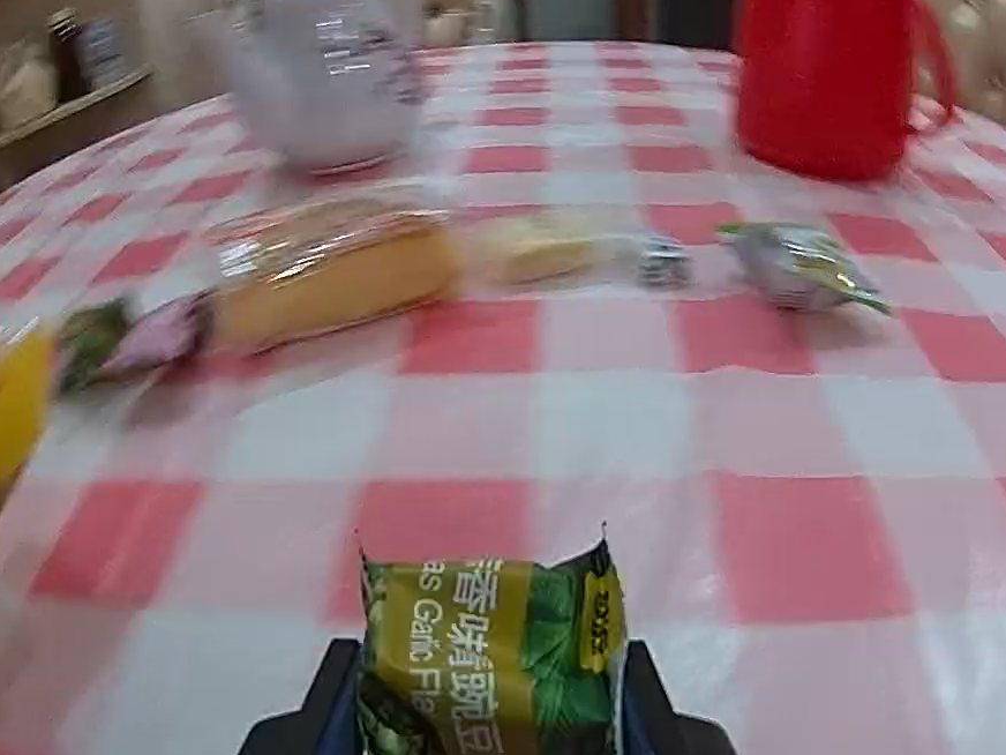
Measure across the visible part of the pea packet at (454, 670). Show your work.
Actual size ≈ 4.2 cm
Edge pixels: (361, 674), (622, 665)
Size in the image = sqrt((622 - 361)^2 + (674 - 665)^2) = 261 px
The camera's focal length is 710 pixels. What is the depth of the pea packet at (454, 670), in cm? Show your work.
Depth = focal length * actual size / size in the image = 710 * 4.2 / 261 = 11.4 cm
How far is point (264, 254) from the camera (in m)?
0.266
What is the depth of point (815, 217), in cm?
35.8
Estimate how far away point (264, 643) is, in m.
0.183
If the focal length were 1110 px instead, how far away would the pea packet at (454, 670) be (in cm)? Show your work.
Depth = focal length * actual size / size in the image = 1110 * 4.2 / 261 = 17.9 cm
